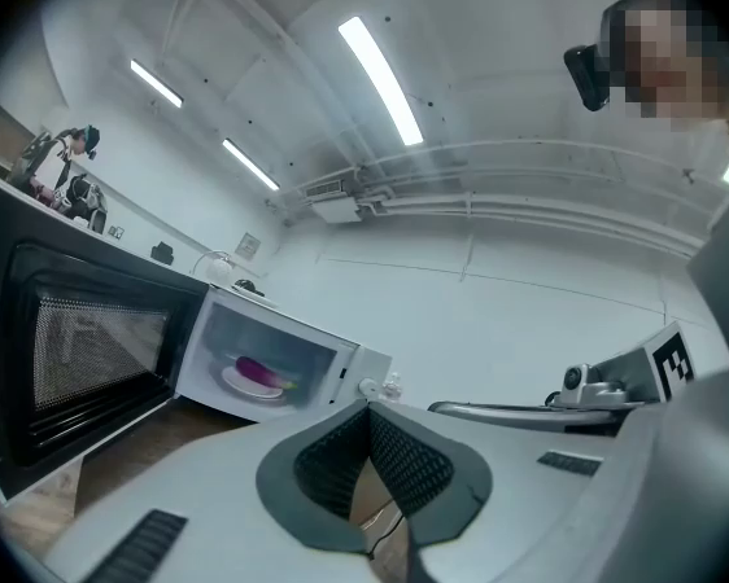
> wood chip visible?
no
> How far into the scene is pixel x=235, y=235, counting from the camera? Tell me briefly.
12.1 feet, roughly.
